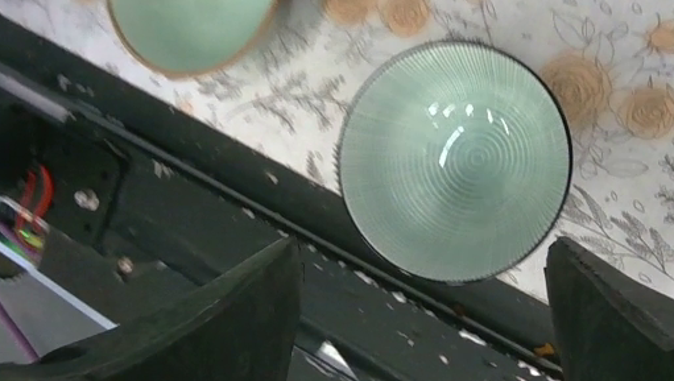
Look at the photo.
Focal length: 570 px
The range from the camera to point (152, 288) is 16.4in.
From the viewpoint of this photo, point (96, 232) is 17.1in away.
Depth-wise, of point (358, 326) and point (23, 302), the nearer is point (358, 326).
Of point (595, 205) and point (215, 228), the camera is farther from point (215, 228).
The straight-line distance between point (358, 326) and point (152, 288) is 6.1in.
